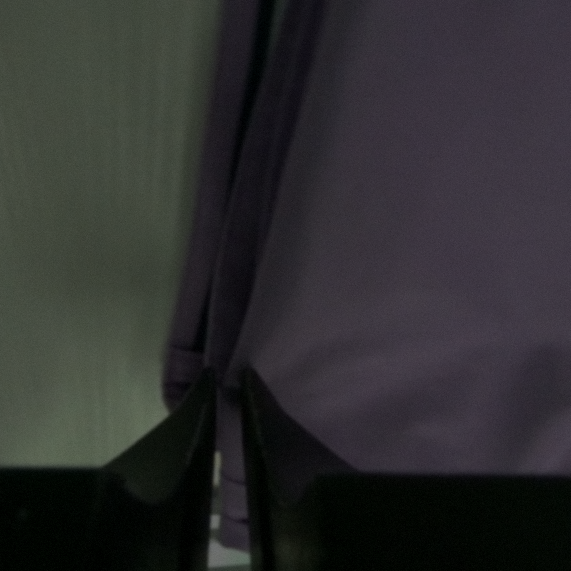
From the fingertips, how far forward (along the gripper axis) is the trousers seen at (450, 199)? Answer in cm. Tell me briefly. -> About 5.9 cm, forward only.
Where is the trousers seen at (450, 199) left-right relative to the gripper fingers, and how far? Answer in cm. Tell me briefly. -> 7.4 cm right, approximately.
